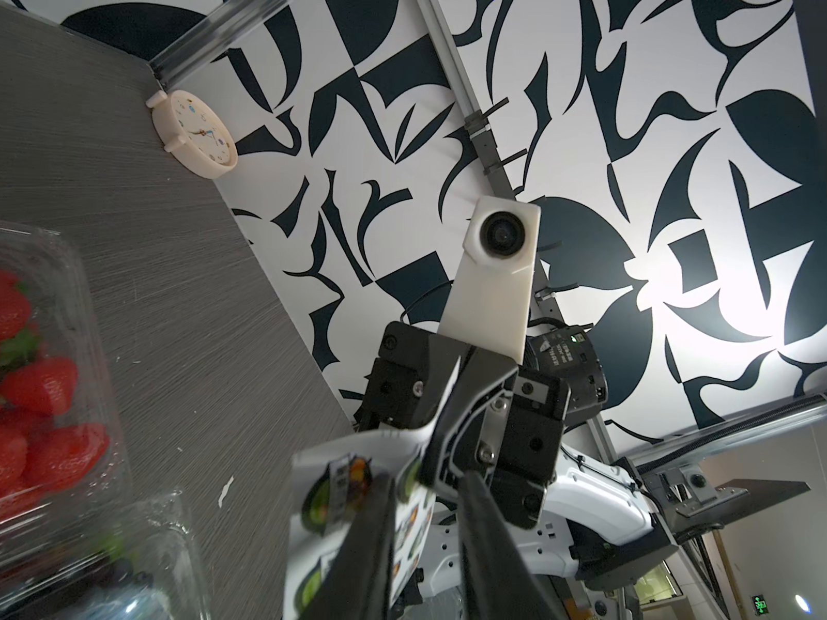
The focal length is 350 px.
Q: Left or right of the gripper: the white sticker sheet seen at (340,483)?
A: Left, that's it.
